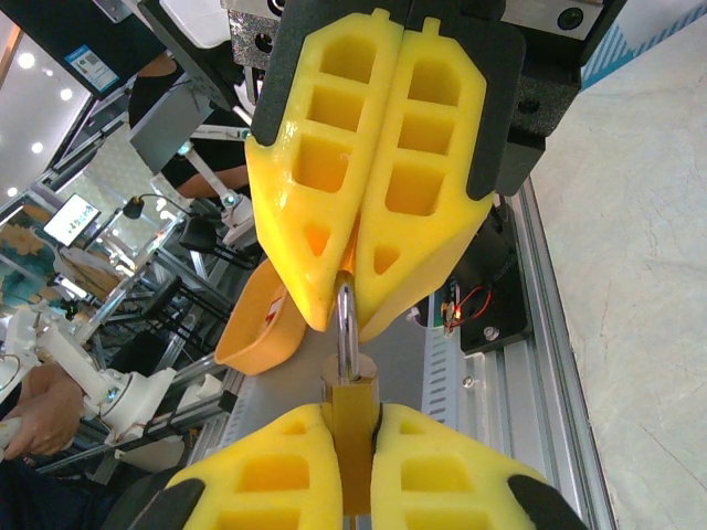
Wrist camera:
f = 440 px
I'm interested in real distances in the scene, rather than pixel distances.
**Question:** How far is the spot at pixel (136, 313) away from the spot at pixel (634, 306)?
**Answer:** Close to 3712 mm.

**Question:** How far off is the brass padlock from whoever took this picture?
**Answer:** Around 78 mm.

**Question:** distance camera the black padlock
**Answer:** I can't tell, because I don't see any black padlock.

